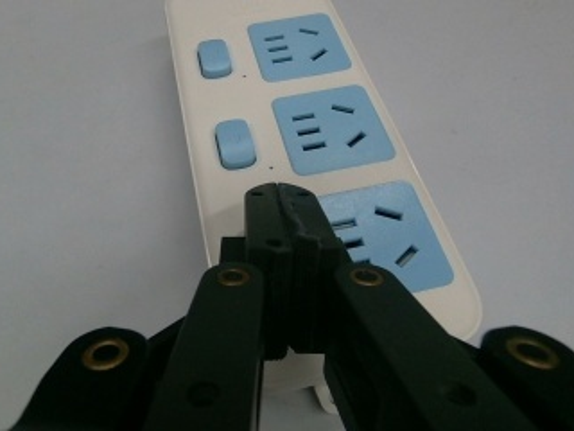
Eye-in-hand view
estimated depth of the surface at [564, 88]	18.7cm
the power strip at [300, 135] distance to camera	13.1cm
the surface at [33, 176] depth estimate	15.0cm
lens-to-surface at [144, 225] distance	14.3cm
